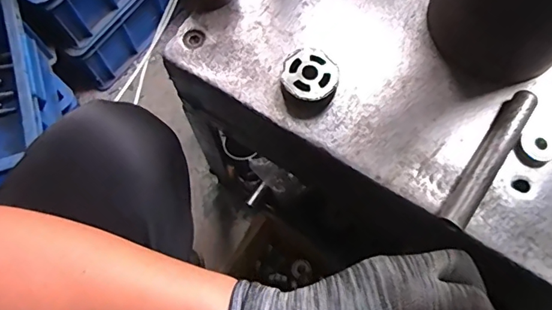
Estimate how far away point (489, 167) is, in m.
0.386
